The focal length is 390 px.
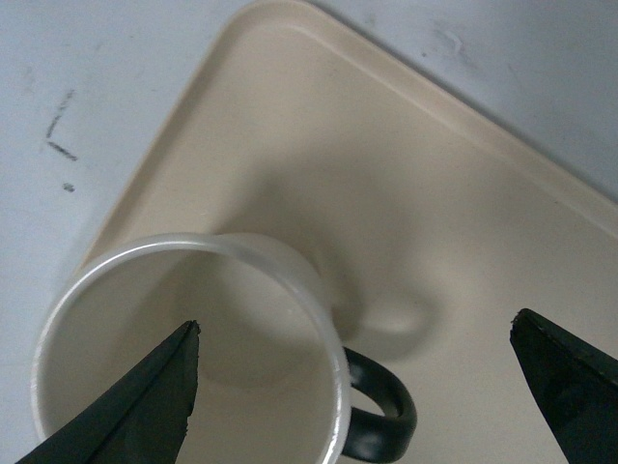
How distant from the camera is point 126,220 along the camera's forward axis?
0.632ft

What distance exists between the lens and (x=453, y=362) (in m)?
0.19

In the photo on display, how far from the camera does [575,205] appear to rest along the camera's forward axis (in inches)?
7.42

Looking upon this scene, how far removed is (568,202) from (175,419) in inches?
7.77

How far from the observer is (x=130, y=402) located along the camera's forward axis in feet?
0.23

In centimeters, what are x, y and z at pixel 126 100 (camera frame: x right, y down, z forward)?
(-9.3, -7.0, 19.4)

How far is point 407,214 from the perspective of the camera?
19.2cm

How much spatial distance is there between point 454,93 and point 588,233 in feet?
0.32

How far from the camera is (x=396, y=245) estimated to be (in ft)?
0.63

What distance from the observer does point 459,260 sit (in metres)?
0.19

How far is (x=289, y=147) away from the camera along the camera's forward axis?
19.3 cm

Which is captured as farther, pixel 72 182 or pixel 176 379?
pixel 72 182

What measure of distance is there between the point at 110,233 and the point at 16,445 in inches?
5.11

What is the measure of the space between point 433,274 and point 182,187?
134 millimetres

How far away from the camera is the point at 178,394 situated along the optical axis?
0.09 m

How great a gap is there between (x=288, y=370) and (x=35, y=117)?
18.2 centimetres

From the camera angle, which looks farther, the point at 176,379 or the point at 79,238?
the point at 79,238

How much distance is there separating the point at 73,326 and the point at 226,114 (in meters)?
0.12

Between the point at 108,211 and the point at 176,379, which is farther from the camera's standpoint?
the point at 108,211

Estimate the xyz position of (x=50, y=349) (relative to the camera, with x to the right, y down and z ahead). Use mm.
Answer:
(-76, 33, 112)

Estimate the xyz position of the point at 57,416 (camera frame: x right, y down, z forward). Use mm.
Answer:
(-76, 54, 115)
